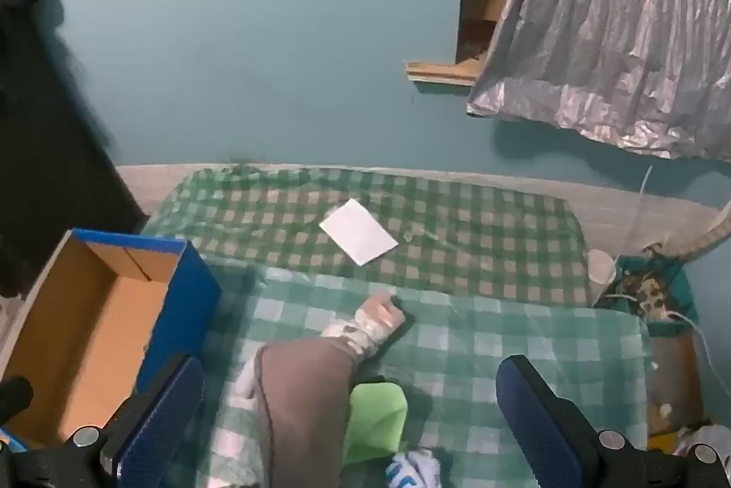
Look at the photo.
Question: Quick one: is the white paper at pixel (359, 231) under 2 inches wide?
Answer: no

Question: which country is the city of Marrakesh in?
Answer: Morocco

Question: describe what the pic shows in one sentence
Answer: Two dark gripper fingers reach over a table with a green checked cover, holding a brown-grey cloth, a bright green piece and other small fabric items, with an open blue box on the left and a white sheet further back.

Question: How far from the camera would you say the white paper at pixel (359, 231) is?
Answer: Maybe 37.5 inches.

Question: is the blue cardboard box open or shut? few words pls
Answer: Open at the top

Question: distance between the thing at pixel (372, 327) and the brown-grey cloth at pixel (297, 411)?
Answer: I'd say 4.8 inches.

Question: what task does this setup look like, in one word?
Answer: Sorting

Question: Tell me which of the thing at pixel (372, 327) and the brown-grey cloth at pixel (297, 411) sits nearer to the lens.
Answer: The nearer one is the brown-grey cloth.

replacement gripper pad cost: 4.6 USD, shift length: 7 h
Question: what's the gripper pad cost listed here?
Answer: The replacement gripper pad costs 4.6 USD.

